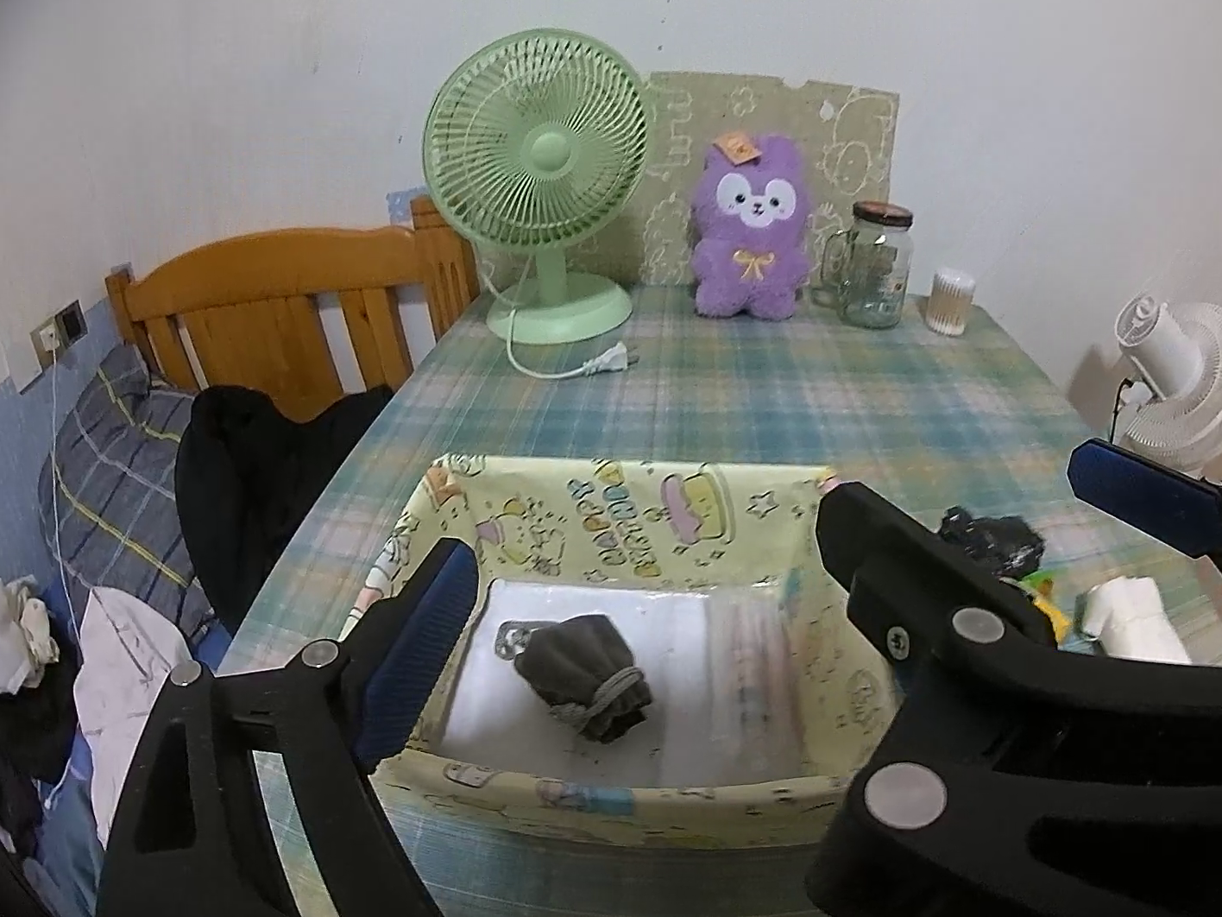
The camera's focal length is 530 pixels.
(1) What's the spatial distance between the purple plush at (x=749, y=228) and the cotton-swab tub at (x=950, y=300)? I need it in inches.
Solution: 10.2in
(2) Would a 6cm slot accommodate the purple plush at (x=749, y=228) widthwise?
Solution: no
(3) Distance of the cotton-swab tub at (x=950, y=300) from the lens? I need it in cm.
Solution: 56.3cm
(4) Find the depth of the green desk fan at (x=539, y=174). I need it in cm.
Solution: 42.0cm
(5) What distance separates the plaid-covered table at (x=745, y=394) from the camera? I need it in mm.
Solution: 472mm
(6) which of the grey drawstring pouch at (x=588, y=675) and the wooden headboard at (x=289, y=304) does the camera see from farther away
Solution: the wooden headboard
